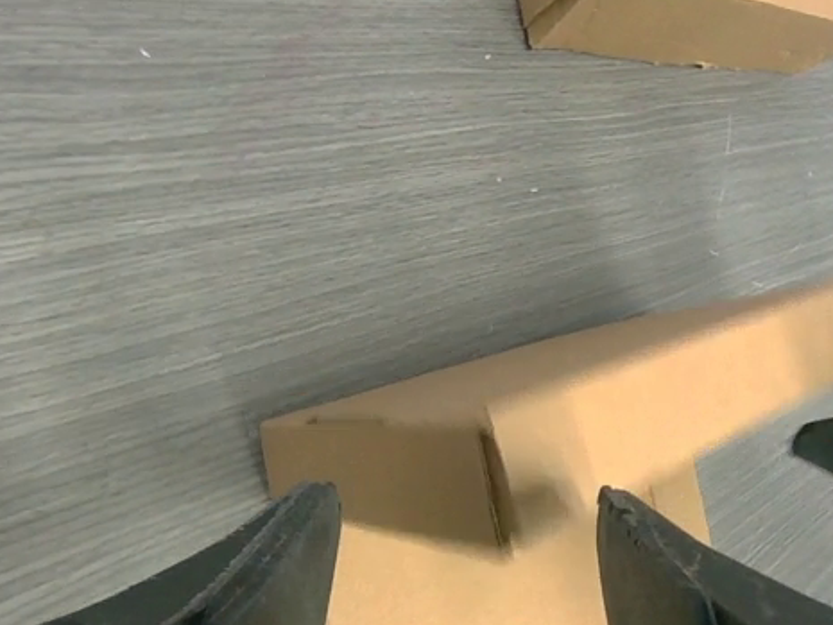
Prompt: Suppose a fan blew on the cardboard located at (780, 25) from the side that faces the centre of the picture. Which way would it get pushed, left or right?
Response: Right

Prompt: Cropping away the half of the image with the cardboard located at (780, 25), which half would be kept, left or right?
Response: Left

